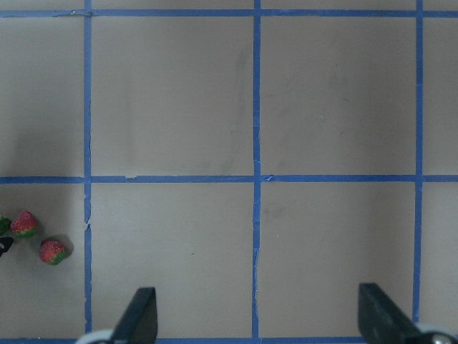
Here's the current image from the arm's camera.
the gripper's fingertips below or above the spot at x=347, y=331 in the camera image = above
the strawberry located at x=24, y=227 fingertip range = 16.2 in
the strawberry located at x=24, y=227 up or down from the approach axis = down
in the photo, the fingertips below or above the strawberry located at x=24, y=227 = below
